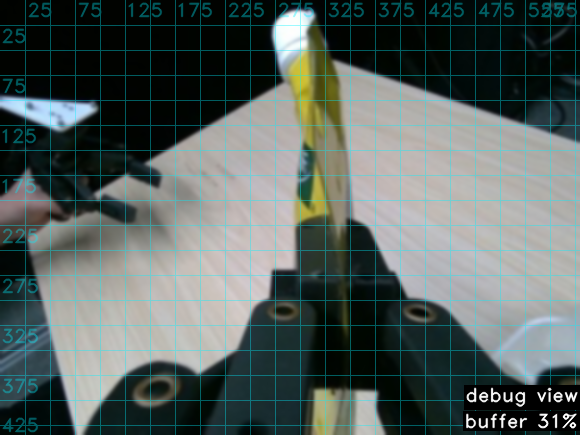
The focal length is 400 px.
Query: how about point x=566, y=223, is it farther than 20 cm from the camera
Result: yep
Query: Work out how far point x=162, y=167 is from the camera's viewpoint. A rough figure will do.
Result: 63 cm
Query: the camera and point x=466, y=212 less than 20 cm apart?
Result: nope
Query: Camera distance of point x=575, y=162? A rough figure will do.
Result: 44 cm
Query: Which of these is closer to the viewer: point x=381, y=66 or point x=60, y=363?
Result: point x=60, y=363
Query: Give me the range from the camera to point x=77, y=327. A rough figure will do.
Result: 44 cm
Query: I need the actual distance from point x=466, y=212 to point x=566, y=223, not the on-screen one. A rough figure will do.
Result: 9 cm
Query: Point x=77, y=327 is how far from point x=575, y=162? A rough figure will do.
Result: 59 cm
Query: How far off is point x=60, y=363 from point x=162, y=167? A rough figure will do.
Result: 32 cm
